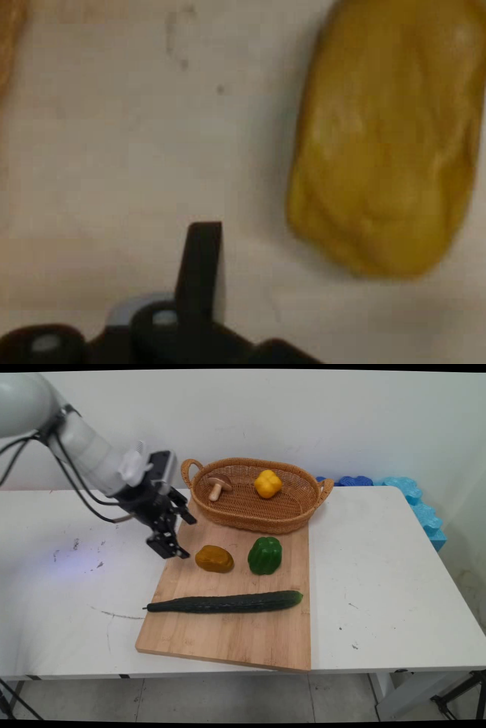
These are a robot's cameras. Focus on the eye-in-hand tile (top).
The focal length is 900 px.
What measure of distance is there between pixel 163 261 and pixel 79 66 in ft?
0.256

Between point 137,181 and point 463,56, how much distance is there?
0.123 metres

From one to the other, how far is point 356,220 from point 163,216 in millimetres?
80

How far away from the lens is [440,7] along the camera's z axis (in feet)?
0.846

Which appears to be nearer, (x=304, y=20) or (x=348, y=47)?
(x=348, y=47)

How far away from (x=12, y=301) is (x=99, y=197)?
0.047m

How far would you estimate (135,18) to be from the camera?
0.327 m

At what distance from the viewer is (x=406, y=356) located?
293 millimetres

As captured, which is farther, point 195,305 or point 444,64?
point 444,64

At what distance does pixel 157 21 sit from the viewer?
325 mm

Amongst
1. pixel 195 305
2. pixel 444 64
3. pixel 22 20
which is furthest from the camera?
pixel 22 20

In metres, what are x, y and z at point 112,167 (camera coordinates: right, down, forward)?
(-0.046, -0.005, 0.321)

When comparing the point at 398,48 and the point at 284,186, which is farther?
the point at 284,186

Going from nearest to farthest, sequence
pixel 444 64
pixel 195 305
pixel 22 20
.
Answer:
pixel 195 305, pixel 444 64, pixel 22 20

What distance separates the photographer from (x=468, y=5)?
10.18 inches

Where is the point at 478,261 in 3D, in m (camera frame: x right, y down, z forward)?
(0.077, 0.026, 0.293)

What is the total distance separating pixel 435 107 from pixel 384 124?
0.049 feet

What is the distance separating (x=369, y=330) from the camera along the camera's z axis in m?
0.297

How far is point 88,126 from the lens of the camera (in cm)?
32.5

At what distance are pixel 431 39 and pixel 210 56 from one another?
0.091 meters

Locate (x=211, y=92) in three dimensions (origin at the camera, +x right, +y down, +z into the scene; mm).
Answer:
(-11, -32, 318)

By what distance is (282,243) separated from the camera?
1.003 ft

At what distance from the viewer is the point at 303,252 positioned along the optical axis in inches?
11.97
